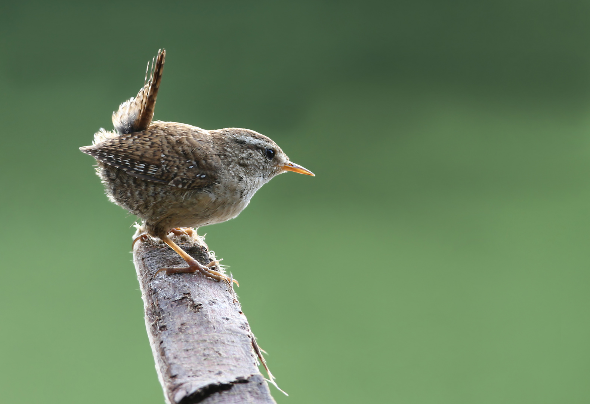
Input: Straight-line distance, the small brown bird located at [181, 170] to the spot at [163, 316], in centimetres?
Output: ~4.7 centimetres.
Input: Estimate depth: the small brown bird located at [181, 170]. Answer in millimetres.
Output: ~209 millimetres.
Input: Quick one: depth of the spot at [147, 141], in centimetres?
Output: ~21.4 centimetres.
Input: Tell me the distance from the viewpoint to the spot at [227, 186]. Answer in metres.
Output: ~0.213 metres.
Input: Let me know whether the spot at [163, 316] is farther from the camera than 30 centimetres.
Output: No.
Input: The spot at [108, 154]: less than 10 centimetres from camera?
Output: No.
